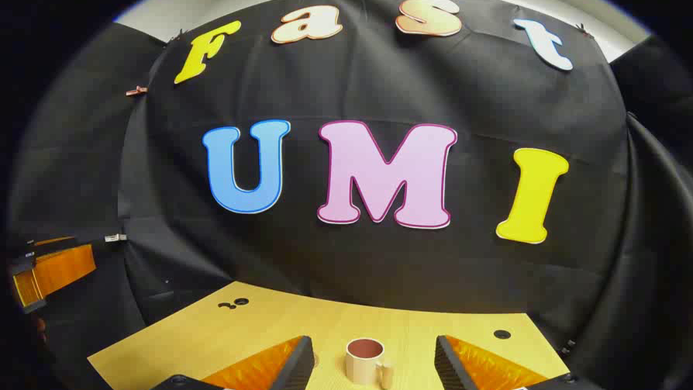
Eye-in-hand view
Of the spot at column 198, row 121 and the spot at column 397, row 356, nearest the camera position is the spot at column 397, row 356.
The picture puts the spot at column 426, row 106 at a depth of 0.594 m.
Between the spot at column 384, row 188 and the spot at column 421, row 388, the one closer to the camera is the spot at column 421, row 388.
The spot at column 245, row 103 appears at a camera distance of 0.690 m.
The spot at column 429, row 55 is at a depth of 0.563 m.
